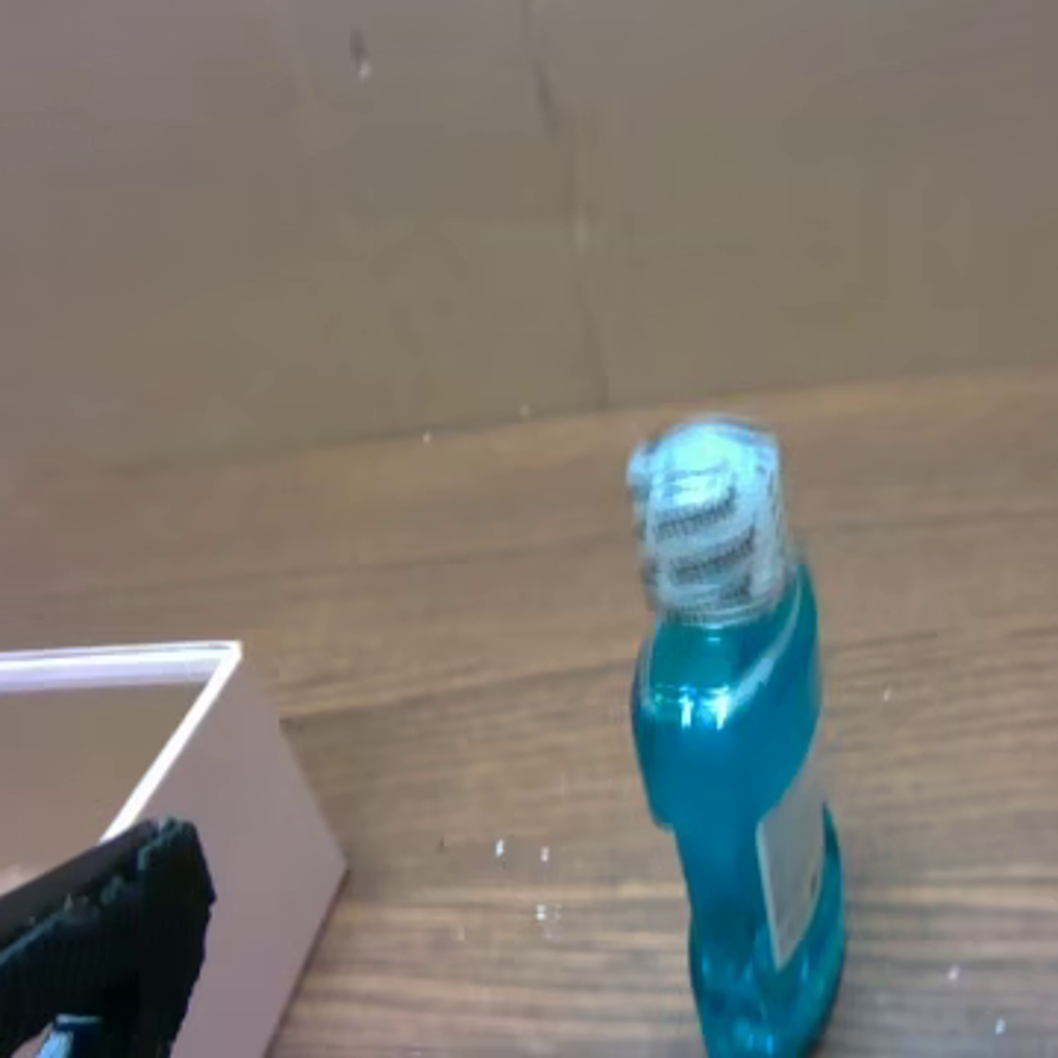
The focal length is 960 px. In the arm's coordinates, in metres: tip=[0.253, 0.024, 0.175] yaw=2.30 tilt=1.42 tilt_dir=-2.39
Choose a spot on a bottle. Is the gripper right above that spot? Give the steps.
Bottle: at (724, 700)
Going straight down, the gripper lands: below the picture
Offset right in the picture: about 0.007 m
Offset up in the picture: about 0.083 m
Picture right, in the arm's axes = (cos(yaw), sin(yaw)) = (cos(2.30), sin(2.30)) = (-0.666, 0.746)
Picture up, in the arm's axes = (-sin(yaw), cos(yaw)) = (-0.746, -0.666)
Move = offset right * picture right + offset up * picture up = 0.007 * (-0.666, 0.746) + 0.083 * (-0.746, -0.666) = (-0.067, -0.050) m
New position = tip + move = (0.253, 0.024) + (-0.067, -0.050) = (0.186, -0.026) m
Distance to move = sqrt((-0.067)^2 + (-0.050)^2) = 0.084 m
Lined up (within 0.02 m)? 0.084 >= 0.02, so no
